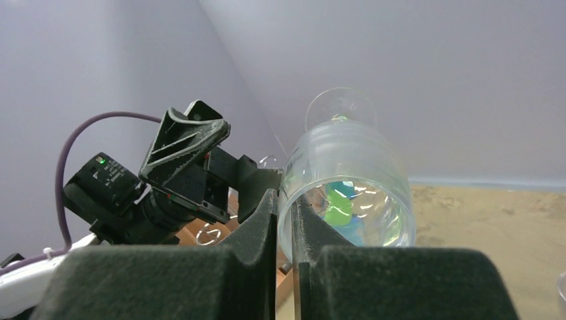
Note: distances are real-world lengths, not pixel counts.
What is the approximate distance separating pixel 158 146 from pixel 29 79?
65.2 cm

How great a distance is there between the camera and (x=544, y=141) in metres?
0.588

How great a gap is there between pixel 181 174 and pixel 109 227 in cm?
12.8

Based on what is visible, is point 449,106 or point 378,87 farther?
point 378,87

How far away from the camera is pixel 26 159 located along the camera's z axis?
0.660 meters

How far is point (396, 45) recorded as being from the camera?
643 millimetres

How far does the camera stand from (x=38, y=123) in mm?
673

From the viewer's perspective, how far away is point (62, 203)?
0.317 m

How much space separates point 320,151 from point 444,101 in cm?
63.8

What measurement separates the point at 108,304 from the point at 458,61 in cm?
70.8

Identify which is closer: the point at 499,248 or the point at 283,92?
the point at 499,248

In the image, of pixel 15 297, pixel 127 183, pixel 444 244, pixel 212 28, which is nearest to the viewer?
pixel 127 183

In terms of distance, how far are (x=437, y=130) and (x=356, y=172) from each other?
688mm

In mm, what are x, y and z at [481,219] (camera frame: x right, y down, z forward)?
(427, 121, 635)

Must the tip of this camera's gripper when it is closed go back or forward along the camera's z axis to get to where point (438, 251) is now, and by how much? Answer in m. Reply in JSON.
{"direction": "back", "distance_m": 0.116}

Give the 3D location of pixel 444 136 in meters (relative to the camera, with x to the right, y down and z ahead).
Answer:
(0.386, -0.071, 0.715)

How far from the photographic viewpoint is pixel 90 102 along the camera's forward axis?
2.425 ft

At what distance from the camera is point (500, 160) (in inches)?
26.32

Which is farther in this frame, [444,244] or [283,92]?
[283,92]

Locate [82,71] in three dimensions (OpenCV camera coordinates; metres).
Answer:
(-0.522, -0.238, 0.726)

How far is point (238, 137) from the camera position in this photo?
103.0cm

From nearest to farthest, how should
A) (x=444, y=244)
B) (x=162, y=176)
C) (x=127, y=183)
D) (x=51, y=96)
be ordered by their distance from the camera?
(x=162, y=176)
(x=127, y=183)
(x=444, y=244)
(x=51, y=96)

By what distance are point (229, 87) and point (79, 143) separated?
0.478 m

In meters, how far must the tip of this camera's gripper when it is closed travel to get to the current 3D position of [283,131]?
0.950

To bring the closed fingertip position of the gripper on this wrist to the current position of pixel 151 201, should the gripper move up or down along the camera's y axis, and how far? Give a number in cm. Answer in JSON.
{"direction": "down", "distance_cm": 2.4}

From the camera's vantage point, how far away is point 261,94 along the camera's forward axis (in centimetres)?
102.6

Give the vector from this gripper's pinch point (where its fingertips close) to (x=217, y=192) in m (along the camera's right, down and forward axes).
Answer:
(-0.071, 0.013, 0.150)
